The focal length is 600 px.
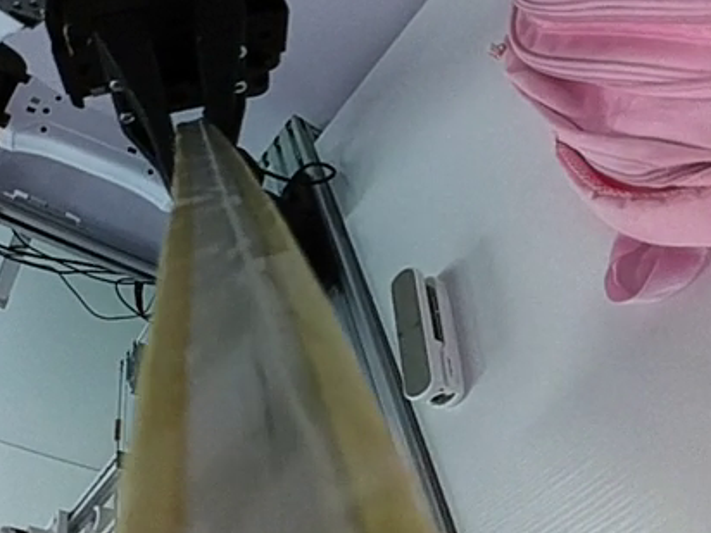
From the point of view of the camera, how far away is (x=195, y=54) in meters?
0.204

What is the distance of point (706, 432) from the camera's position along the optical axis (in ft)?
0.866

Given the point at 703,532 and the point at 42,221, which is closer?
the point at 703,532

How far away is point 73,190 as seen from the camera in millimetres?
746

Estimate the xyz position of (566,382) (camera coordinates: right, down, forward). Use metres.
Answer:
(0.130, 0.071, 0.347)

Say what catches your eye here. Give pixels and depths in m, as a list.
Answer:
- student bag [691, 38]: 0.249 m

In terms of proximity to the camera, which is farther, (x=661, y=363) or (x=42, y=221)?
(x=42, y=221)

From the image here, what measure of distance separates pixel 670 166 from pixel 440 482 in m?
0.257

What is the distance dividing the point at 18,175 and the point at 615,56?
2.386 ft

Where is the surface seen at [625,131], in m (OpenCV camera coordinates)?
(0.142, -0.070, 0.285)

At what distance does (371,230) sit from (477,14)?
0.826 ft

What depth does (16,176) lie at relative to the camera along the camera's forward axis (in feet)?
2.325

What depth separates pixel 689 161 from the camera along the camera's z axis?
0.250 m

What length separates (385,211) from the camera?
0.577 metres

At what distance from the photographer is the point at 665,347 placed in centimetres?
30.3

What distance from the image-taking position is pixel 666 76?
259 mm

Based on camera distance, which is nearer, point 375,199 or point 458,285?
point 458,285

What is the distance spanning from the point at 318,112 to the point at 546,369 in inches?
19.97
